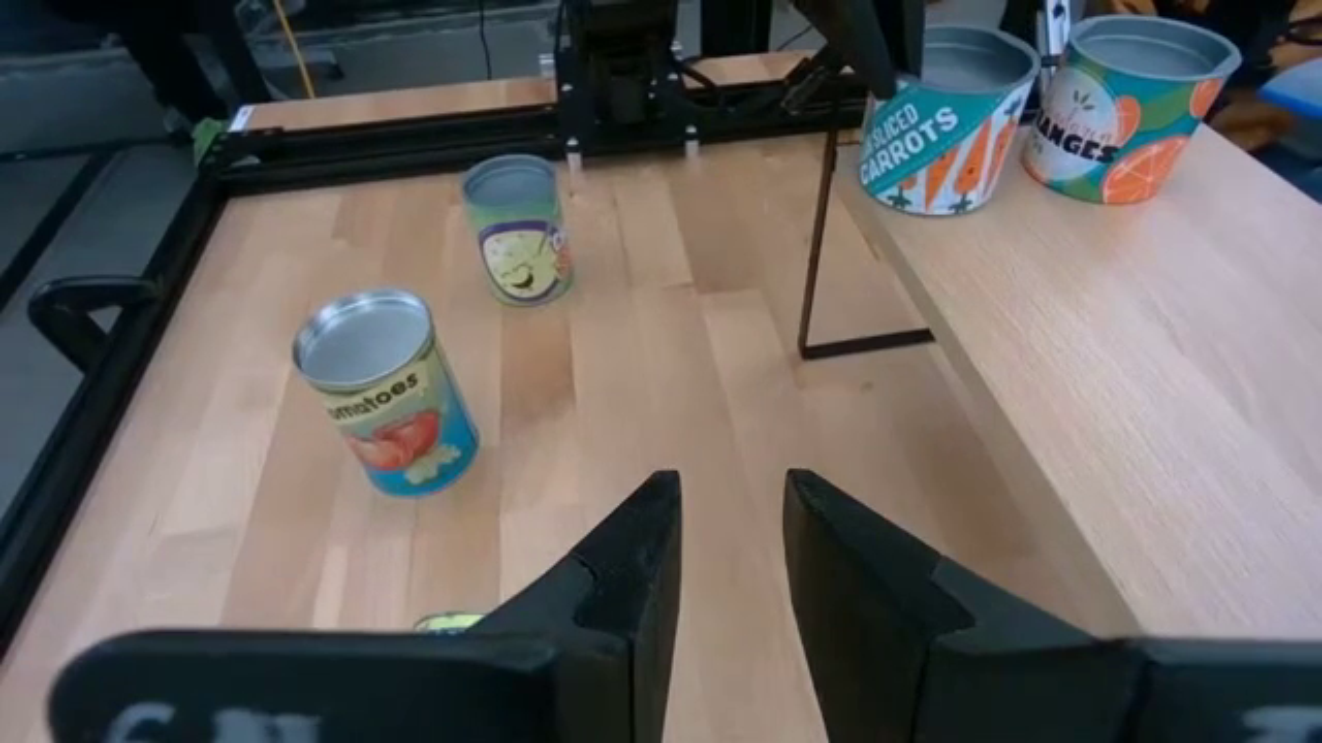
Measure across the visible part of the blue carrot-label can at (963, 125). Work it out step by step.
Physical size ≈ 5.4 cm
Edge pixels: (892, 98), (1010, 144)
Size in the image = √((1010 - 892)² + (144 - 98)²) = 127 px
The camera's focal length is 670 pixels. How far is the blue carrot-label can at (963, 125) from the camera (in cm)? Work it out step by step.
Distance from the camera = focal length · physical size / size in the image = 670 · 5.4 / 127 = 28.5 cm
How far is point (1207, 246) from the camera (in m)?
0.290
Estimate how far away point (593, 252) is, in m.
0.533
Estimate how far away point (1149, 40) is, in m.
0.294
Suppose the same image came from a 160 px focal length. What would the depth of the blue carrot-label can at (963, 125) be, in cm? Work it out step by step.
Distance from the camera = focal length · physical size / size in the image = 160 · 5.4 / 127 = 6.8 cm
